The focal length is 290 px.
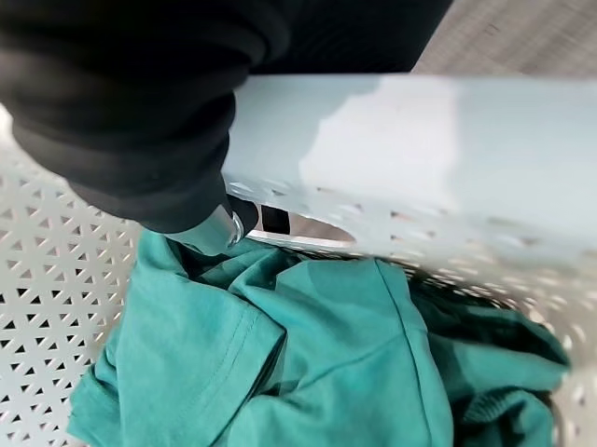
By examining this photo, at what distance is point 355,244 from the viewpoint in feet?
0.399

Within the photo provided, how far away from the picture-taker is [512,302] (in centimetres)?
12.7

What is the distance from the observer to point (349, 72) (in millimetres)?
77

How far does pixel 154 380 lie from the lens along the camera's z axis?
6.02 inches

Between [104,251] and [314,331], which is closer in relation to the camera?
[314,331]

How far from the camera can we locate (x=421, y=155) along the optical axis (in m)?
0.061

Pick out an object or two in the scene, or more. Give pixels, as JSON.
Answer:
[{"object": "teal garment", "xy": [308, 373]}]

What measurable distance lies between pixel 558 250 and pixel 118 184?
3.96 inches

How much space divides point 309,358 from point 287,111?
0.097 m

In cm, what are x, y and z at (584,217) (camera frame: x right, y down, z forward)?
(5.5, -0.4, 5.4)

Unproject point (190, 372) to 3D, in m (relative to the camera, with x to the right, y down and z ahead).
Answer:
(-0.046, 0.068, 0.147)

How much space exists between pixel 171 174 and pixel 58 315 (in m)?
0.181

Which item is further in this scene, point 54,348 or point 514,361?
point 54,348

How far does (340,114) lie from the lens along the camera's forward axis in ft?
0.213

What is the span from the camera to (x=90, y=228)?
19.1 centimetres

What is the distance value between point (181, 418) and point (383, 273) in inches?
4.75

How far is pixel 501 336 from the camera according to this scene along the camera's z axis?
140 millimetres

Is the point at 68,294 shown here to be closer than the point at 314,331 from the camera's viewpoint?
No
